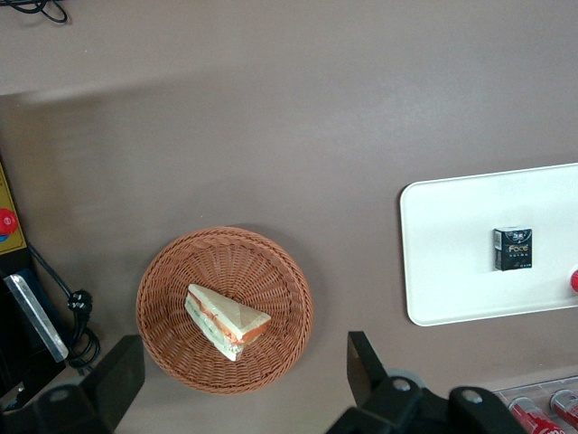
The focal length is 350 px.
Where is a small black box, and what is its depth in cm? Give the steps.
Position in the image: (512, 249)
Opposite edges: (512, 228), (512, 268)
Size in the image = 268 - 228 = 40 px
True size: about 7.2 cm
Depth = focal length * true size / size in the image = 350 * 7.2 / 40 = 63.0 cm
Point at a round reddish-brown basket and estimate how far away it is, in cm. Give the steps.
Position in the image: (171, 271)
Opposite edges: (136, 310), (312, 310)
Size in the image = 312 - 136 = 176 px
True size: about 29.1 cm
Depth = focal length * true size / size in the image = 350 * 29.1 / 176 = 57.9 cm
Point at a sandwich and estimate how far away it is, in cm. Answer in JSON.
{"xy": [227, 321], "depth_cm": 52.9}
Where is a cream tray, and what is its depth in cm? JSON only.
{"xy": [451, 271], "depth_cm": 63.4}
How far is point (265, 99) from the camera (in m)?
0.584
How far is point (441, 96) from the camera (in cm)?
59.0
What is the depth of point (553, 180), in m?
0.614
